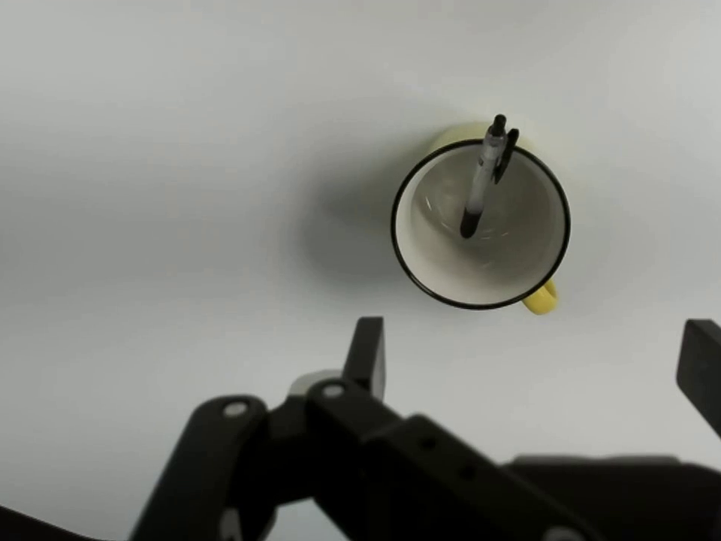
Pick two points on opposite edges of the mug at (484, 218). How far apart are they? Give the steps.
Physical size ≈ 9.3 cm
Edge pixels: (394, 201), (569, 234)
Apparent size = √((569 - 394)² + (234 - 201)²) = 178 px
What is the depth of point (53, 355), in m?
0.468
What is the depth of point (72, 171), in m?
0.391
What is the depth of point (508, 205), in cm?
36.3
